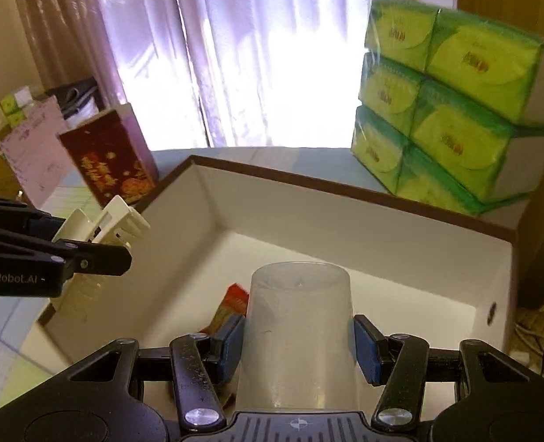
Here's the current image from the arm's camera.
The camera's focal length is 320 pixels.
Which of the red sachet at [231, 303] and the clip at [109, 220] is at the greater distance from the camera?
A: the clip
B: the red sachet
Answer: B
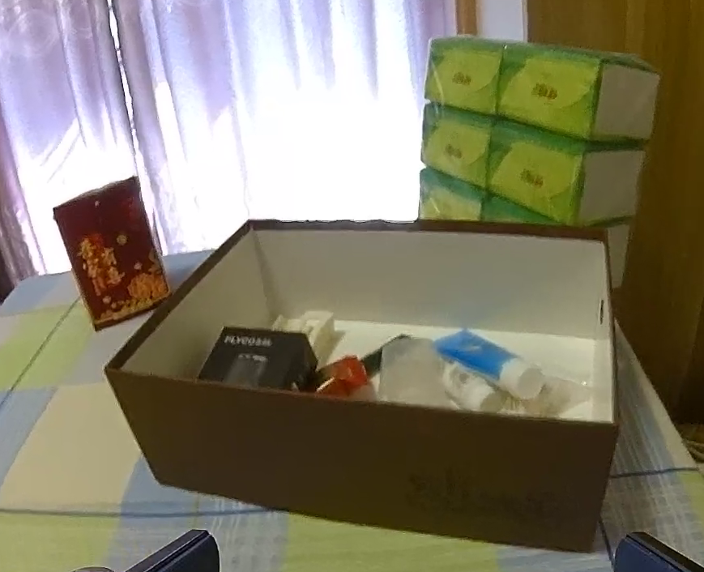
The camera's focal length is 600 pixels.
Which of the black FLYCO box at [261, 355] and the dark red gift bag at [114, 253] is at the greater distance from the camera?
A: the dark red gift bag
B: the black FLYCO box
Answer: A
